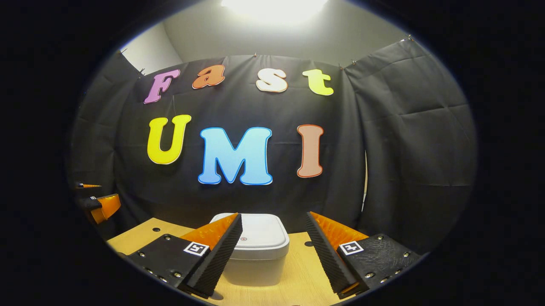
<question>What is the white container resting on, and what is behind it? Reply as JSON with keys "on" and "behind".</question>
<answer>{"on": "light wooden surface", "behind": "dark cloth backdrop"}</answer>
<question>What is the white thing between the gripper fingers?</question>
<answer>It is a white container with rounded corners and a lid.</answer>
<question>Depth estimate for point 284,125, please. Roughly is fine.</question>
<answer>The camera is 65 centimetres from point 284,125.</answer>
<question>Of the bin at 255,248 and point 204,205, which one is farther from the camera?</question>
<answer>Point 204,205, I'd say.</answer>
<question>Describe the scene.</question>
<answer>A fisheye view shows two black and orange gripper fingers reaching over a light wooden surface, with a white container between them. Behind it hangs a dark cloth backdrop with colourful letters on it. A bright light shines from above.</answer>
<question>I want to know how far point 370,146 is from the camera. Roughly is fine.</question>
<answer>It's roughly 59 centimetres from the lens.</answer>
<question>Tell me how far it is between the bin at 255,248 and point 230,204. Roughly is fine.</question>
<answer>43 centimetres or so.</answer>
